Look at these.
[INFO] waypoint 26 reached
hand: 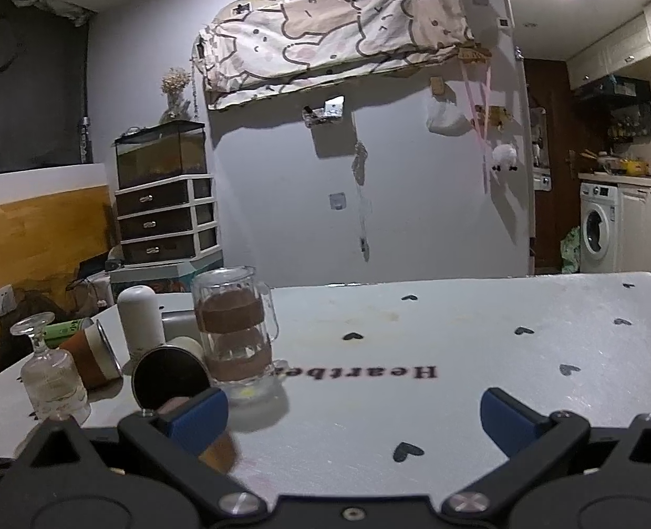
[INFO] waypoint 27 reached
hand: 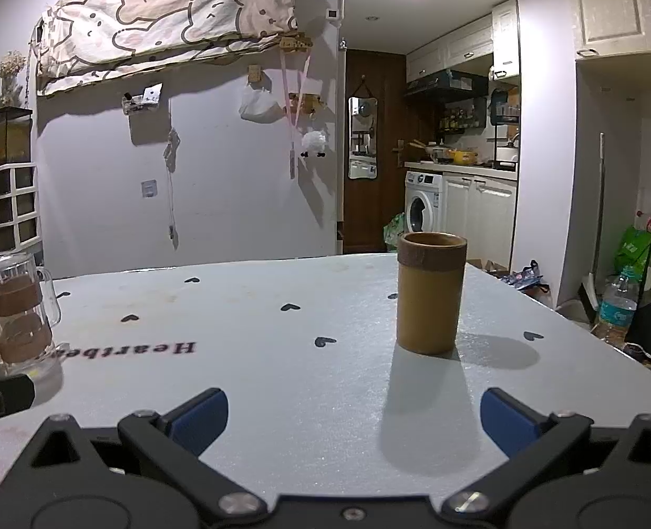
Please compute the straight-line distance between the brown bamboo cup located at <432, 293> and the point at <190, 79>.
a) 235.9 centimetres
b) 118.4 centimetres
b

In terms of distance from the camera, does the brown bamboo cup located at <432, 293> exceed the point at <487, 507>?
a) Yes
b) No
a

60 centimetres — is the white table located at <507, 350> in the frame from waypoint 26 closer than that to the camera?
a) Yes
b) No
a

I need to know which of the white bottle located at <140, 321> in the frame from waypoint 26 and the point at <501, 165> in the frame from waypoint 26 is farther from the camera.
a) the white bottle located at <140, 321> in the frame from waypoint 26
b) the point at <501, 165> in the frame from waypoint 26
b

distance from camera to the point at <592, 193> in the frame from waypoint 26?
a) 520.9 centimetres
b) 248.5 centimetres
b

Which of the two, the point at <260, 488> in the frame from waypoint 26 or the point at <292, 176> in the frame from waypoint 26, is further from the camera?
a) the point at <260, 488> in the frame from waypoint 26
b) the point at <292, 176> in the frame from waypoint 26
b

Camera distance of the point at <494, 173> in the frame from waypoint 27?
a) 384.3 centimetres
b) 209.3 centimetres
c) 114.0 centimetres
b

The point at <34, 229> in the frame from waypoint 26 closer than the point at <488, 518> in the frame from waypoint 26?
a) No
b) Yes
a

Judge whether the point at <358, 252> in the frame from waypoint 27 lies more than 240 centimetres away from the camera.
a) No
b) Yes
b

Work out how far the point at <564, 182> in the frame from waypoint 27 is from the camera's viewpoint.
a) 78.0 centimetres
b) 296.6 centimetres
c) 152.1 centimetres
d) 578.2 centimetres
c

